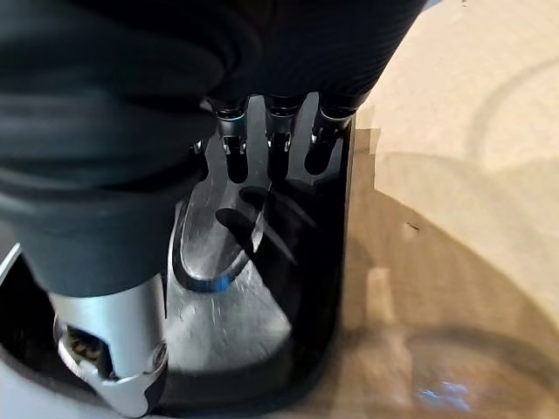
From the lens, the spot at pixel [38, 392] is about 120 millimetres away.
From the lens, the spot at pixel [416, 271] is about 136 millimetres away.
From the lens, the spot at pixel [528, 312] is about 119 millimetres away.
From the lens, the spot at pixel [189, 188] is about 66 millimetres away.
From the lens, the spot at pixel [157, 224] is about 63 millimetres away.
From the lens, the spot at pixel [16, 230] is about 55 millimetres away.
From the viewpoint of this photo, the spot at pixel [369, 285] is 139 millimetres away.
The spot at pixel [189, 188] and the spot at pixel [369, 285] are 109 millimetres apart.
